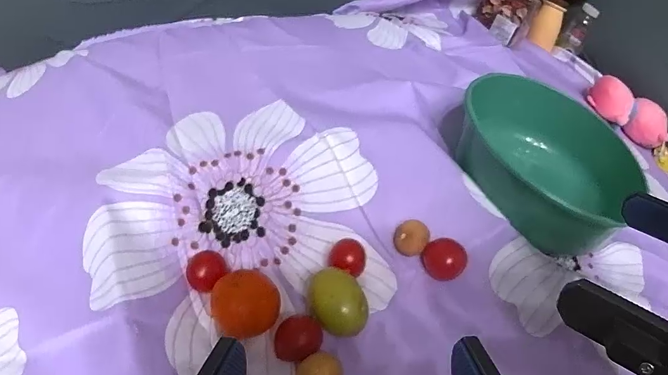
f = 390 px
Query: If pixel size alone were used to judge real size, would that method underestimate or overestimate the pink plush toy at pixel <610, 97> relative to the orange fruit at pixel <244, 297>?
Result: Underestimate.
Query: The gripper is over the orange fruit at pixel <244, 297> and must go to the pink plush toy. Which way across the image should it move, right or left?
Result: Right.
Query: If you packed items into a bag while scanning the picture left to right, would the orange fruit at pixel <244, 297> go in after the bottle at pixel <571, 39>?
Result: No.
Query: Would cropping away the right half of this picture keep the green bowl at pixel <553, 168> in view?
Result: No.
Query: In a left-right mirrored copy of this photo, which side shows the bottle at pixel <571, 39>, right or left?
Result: Left.
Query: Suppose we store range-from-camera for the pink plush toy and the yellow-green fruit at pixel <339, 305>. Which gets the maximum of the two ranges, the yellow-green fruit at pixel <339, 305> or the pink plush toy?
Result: The pink plush toy.
